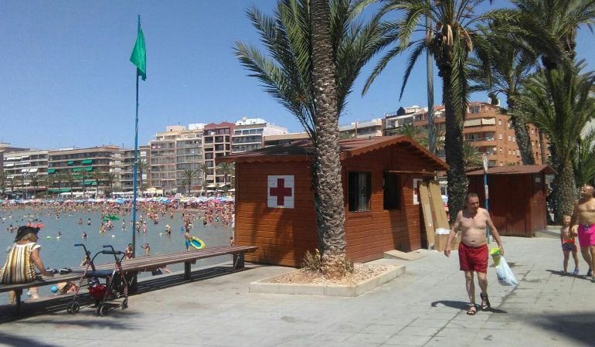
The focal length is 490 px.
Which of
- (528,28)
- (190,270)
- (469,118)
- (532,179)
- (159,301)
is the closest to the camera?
(159,301)

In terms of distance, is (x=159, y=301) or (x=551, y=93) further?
(x=551, y=93)

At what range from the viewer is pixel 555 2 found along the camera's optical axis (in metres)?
19.0

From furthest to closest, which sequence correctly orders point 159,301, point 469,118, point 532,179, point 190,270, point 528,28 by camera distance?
point 469,118 → point 532,179 → point 528,28 → point 190,270 → point 159,301

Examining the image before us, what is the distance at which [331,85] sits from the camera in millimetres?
9117

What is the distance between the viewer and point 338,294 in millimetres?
7961

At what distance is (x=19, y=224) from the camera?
72750mm

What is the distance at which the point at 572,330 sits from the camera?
545 cm

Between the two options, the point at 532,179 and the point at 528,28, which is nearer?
the point at 528,28

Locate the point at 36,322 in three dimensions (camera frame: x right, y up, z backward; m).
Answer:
(-3.51, -2.01, -6.61)

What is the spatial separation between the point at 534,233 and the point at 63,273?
1513 cm

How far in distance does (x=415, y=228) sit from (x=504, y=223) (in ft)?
17.0

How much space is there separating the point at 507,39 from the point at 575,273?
27.2 ft

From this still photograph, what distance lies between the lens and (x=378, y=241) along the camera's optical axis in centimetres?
1209

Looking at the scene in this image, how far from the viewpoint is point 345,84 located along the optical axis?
1058cm

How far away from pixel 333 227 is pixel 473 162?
4411 centimetres

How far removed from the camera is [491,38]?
14930 millimetres

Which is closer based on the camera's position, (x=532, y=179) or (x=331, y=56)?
(x=331, y=56)

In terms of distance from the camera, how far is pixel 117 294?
26.2ft

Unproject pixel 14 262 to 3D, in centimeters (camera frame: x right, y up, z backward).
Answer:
(-387, -122, -672)

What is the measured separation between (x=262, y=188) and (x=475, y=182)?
401 inches

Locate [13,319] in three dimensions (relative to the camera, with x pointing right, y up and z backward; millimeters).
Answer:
(-3904, -2008, -6754)

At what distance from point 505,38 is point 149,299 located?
41.1 ft
